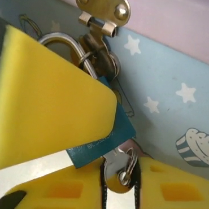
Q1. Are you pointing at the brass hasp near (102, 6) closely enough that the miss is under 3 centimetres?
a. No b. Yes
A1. a

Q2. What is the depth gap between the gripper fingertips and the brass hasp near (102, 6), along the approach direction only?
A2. 0.7 centimetres.

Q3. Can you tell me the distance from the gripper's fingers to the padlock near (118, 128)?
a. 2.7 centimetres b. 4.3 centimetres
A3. a

